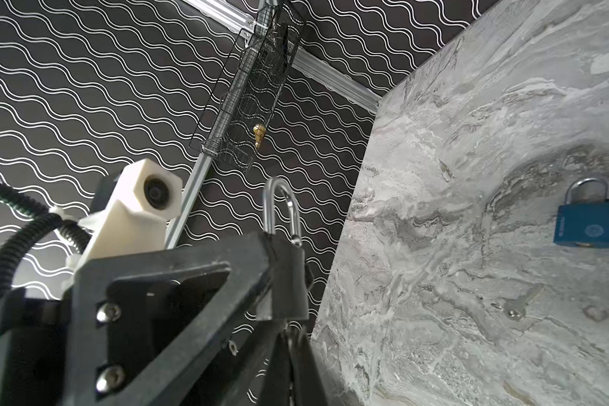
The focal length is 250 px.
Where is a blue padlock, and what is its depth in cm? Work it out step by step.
Location: (587, 222)
Edge pixels: (585, 246), (590, 176)
Size in pixels = √((590 − 585)² + (246 − 176)²) = 70 px
Physical size ≈ 6.4 cm
Distance from the camera = focal length × physical size / size in pixels = 250 × 6.4 / 70 = 22.9 cm
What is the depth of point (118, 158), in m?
0.577
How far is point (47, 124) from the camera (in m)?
0.543
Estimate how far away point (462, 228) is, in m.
0.340
